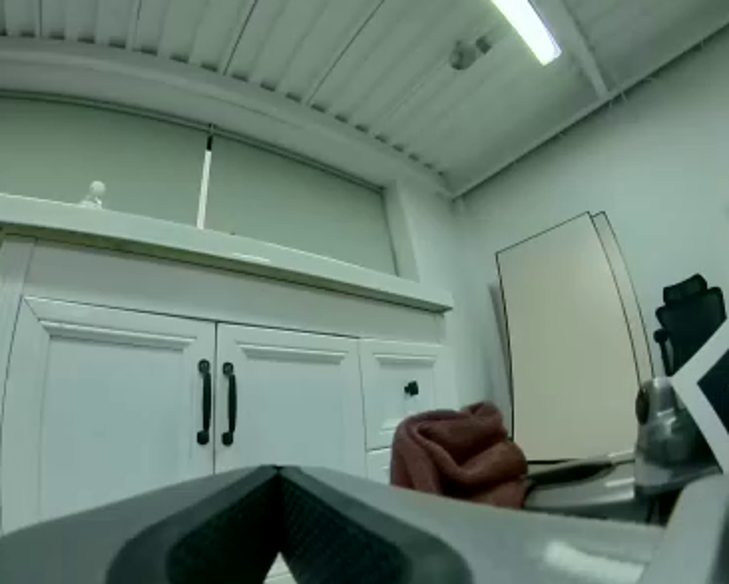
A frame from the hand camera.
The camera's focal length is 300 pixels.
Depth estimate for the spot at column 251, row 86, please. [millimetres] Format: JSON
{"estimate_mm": 2024}
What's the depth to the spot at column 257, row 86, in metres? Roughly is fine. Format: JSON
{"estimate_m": 2.06}
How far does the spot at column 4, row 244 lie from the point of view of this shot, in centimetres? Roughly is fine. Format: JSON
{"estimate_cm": 22}
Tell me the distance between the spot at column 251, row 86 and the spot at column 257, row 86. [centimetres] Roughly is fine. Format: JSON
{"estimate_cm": 5}
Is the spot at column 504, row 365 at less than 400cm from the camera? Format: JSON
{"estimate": true}
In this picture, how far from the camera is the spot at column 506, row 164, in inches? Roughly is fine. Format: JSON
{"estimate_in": 120}
